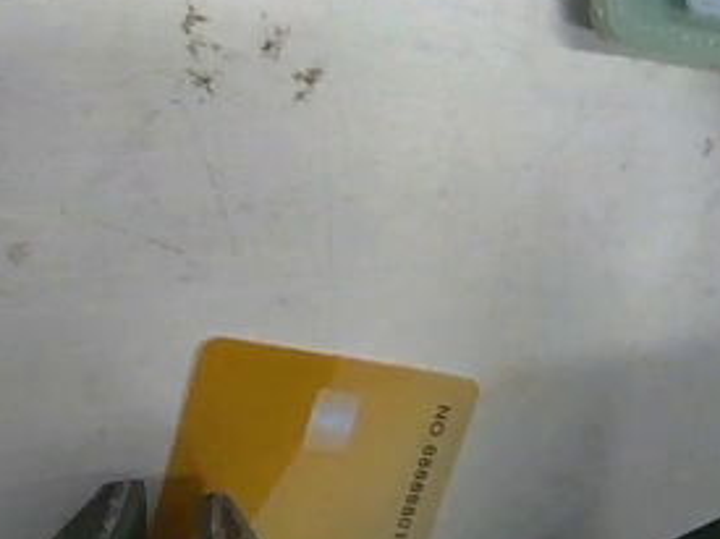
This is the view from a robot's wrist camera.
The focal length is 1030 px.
I'd like to know the distance between the spot at pixel <396, 181> and the spot at pixel <129, 336>. In centimeters, please. Reply in plain English. Between the spot at pixel <396, 181> and the spot at pixel <129, 336>, the distance is 5 centimetres.
Work out how far the spot at pixel <441, 302> is from the camera's viewpoint. In centimeters, please. Reply in plain English. The spot at pixel <441, 302> is at a depth of 17 centimetres.
Can you tell how far the spot at pixel <396, 181> is from the camera (centimeters)? Reply in plain English. Along the camera's viewing axis, the spot at pixel <396, 181> is 16 centimetres out.
Does the spot at pixel <438, 22> lie beyond 8 centimetres of the camera? yes
